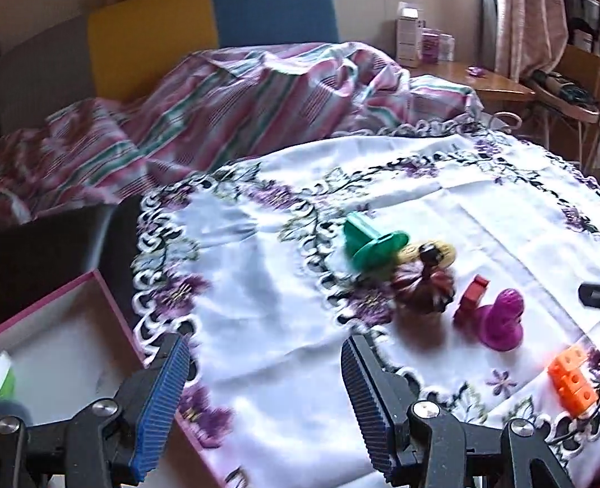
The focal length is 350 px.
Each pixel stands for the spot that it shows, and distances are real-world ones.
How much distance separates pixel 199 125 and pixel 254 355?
1.803 feet

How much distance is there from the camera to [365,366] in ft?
0.31

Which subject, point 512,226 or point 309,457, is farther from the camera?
point 512,226

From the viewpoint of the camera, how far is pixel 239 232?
40.1cm

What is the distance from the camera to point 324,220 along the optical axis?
1.385 ft

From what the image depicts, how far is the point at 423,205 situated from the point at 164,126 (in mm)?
548

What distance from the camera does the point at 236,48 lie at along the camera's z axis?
2.678 feet

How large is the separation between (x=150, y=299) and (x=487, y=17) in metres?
1.83

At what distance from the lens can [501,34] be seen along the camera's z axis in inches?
46.10

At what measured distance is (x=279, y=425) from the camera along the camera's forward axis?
0.22 metres

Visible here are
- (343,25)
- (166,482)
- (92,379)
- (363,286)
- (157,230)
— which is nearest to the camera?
(166,482)

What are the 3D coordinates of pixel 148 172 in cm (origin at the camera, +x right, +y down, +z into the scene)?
(-29.7, -14.4, 62.6)

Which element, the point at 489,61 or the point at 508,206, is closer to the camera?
the point at 508,206

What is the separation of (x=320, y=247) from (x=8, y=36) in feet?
4.43

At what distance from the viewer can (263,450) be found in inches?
8.15

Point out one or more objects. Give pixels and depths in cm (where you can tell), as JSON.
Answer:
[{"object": "pink box", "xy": [87, 396]}, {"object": "rumpled striped blanket", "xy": [183, 115], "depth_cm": 68.5}, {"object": "wooden side table", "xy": [480, 85], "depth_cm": 94.8}, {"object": "toys", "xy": [427, 287], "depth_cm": 28.5}]

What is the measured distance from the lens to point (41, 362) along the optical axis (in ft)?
0.81

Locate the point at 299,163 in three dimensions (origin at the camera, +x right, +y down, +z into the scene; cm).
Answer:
(0.0, -12.3, 52.3)
